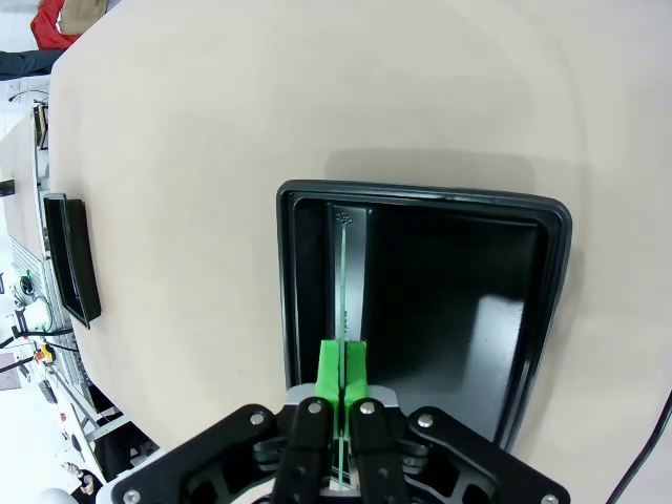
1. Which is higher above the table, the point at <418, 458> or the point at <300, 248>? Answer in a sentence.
It's the point at <418, 458>.
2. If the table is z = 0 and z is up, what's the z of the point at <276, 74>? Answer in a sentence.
It's 0.0cm up.
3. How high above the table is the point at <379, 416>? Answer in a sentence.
Its height is 10.2cm.
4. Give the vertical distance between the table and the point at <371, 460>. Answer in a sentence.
Its height is 11.9cm.
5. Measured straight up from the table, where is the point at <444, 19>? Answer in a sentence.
Its height is 0.0cm.
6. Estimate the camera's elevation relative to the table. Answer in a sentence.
The camera is at 17.9cm.
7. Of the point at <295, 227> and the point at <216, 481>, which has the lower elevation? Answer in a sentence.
It's the point at <295, 227>.
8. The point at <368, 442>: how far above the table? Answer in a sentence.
It's 11.3cm up.
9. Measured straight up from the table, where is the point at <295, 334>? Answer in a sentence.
It's 2.8cm up.
